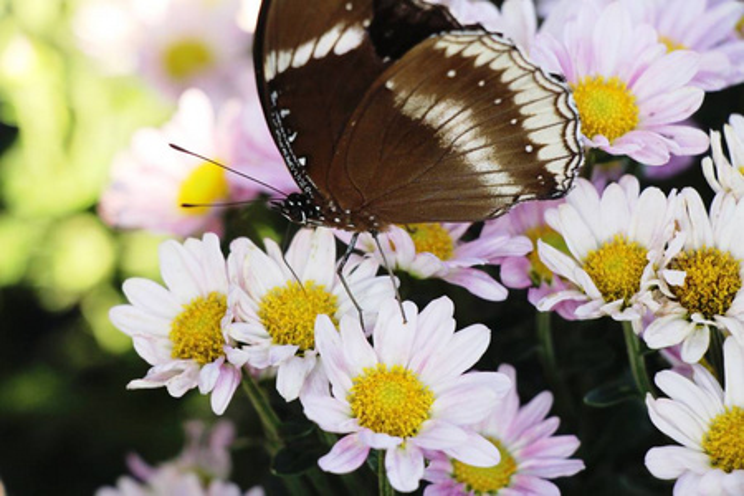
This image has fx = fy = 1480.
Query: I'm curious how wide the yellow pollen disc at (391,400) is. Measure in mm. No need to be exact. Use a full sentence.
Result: The width of the yellow pollen disc at (391,400) is 14 mm.
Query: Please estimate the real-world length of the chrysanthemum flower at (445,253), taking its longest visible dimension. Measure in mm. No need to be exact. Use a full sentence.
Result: The object referred to as the chrysanthemum flower at (445,253) is roughly 34 mm long.
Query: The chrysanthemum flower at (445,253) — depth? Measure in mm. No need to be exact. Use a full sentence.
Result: From the viewpoint of this photo, the chrysanthemum flower at (445,253) is 278 mm away.
